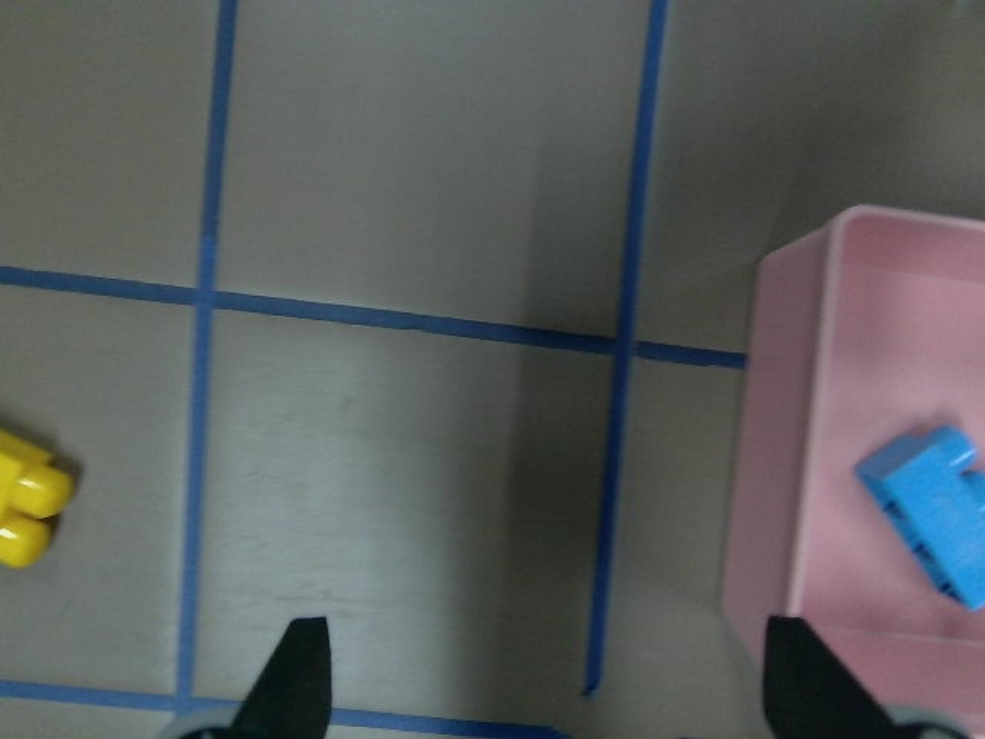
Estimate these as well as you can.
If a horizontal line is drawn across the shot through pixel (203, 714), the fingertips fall above it.
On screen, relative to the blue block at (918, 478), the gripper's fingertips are lower.
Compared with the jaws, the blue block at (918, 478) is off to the right.
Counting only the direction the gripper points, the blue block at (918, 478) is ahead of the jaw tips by 23.3 centimetres.
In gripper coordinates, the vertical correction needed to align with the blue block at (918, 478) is 2.7 centimetres down.
